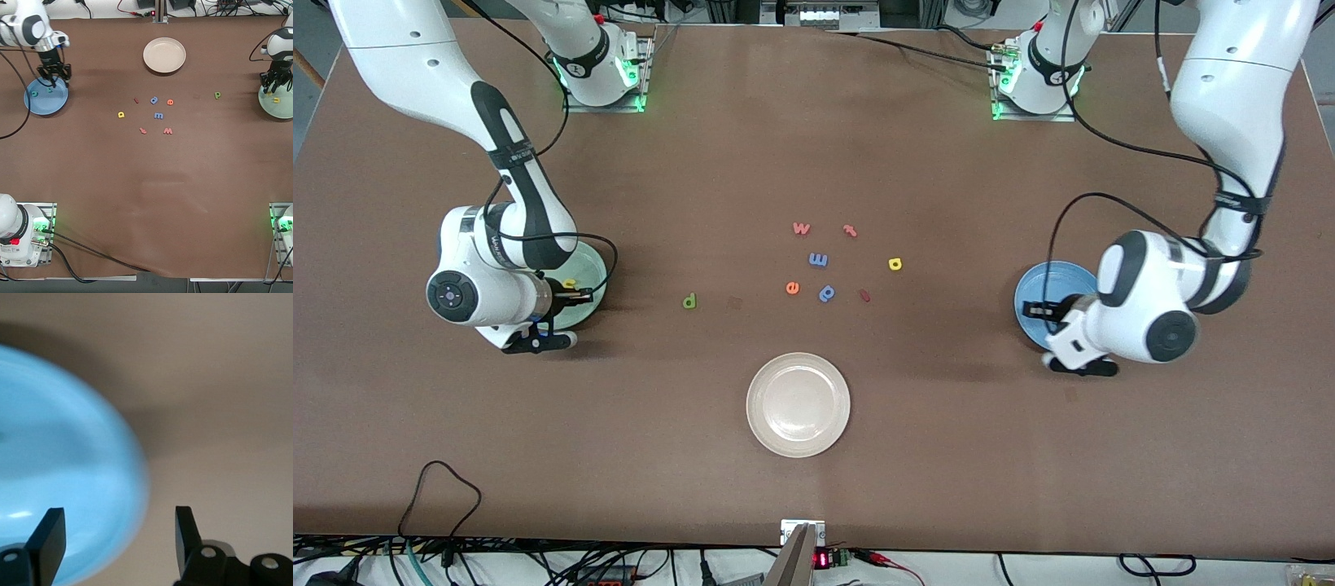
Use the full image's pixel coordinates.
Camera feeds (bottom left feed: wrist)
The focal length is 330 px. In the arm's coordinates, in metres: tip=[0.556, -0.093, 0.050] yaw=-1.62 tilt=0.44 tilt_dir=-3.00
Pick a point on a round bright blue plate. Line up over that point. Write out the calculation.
Round bright blue plate: pixel (36, 438)
Spot straight below the gripper: (117, 459)
Offset right in the picture ≈ -0.047 m
Offset up in the picture ≈ 0.018 m
Picture right, in the arm's axes = (cos(yaw), sin(yaw)) = (cos(-1.62), sin(-1.62)) = (-0.049, -0.999)
Picture up, in the arm's axes = (-sin(yaw), cos(yaw)) = (0.999, -0.049)
Move = offset right × picture right + offset up × picture up = -0.047 × (-0.049, -0.999) + 0.018 × (0.999, -0.049) = (0.020, 0.046) m
Goal = tip + move = (0.556, -0.093) + (0.020, 0.046) = (0.576, -0.047) m
Distance to move = √(0.020² + 0.046²) = 0.050 m
Lined up before moving (within 0.02 m)? 0.050 ≥ 0.02, so no
